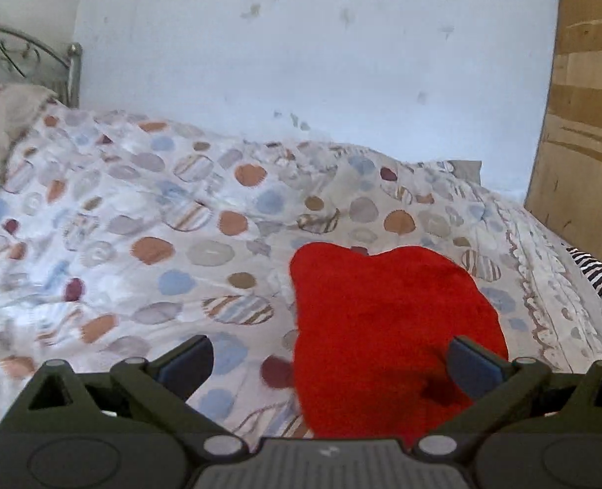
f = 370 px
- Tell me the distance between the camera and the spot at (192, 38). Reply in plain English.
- Estimated at 1.378 m.
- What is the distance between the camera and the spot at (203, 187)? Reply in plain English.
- I'd say 0.655 m.
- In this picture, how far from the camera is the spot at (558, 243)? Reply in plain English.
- It's about 0.692 m away.
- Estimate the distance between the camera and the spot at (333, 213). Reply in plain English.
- Close to 0.659 m.
